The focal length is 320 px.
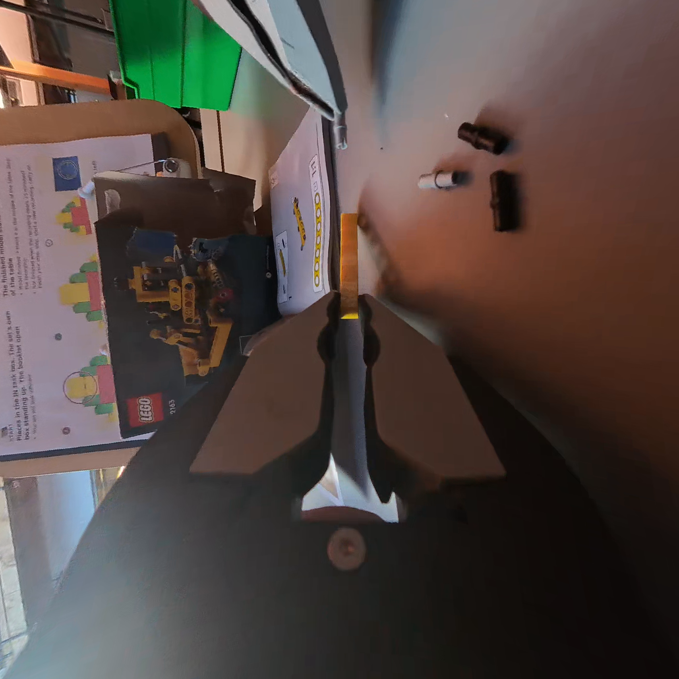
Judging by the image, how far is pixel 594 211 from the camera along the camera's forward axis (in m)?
0.071

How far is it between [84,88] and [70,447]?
676.0 centimetres

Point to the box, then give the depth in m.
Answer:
(175, 304), 0.234 m

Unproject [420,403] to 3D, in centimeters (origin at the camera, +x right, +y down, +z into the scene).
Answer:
(2.0, 1.6, 8.0)

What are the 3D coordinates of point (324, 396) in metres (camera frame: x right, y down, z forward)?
(-0.004, 0.014, 0.084)

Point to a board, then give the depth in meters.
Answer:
(31, 295), 0.304 meters

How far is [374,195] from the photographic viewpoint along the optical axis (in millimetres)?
145

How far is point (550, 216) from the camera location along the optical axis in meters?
0.079

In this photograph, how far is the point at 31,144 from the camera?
0.299 meters

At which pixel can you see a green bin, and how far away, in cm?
[167,27], 26.7 cm

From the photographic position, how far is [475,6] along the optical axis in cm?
8.9

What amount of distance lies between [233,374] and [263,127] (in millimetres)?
271

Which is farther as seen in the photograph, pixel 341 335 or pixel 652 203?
pixel 341 335

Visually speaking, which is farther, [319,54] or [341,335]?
[341,335]

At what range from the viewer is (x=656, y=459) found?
0.067m

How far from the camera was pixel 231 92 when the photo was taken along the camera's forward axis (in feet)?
1.147

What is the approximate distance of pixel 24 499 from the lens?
454.9 cm

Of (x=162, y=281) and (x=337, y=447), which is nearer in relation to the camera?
(x=337, y=447)

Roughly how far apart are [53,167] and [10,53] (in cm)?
706.3

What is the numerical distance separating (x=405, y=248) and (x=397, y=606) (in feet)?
0.376
